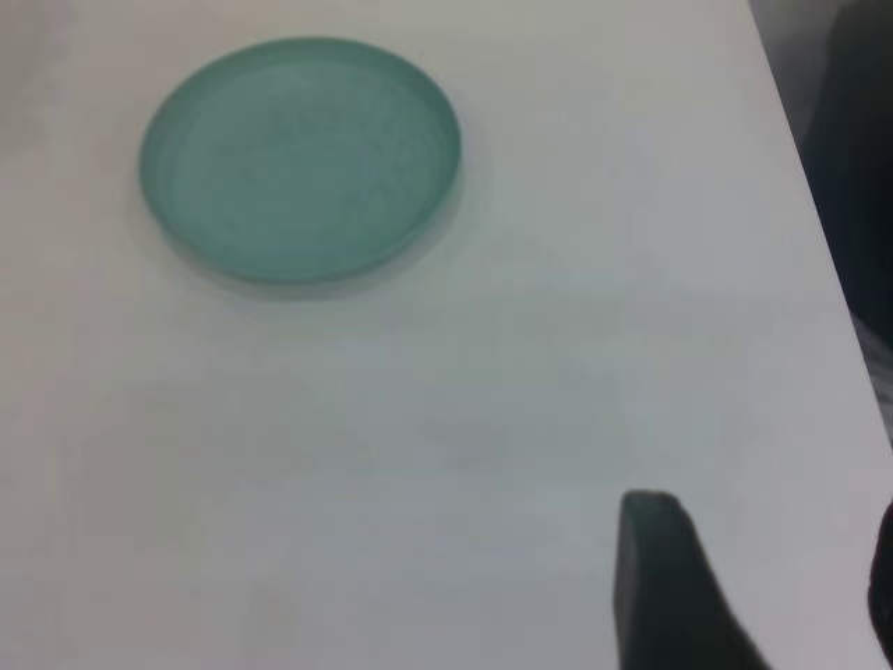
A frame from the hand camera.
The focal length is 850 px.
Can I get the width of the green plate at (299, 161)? 20 centimeters
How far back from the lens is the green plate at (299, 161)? 56 centimeters
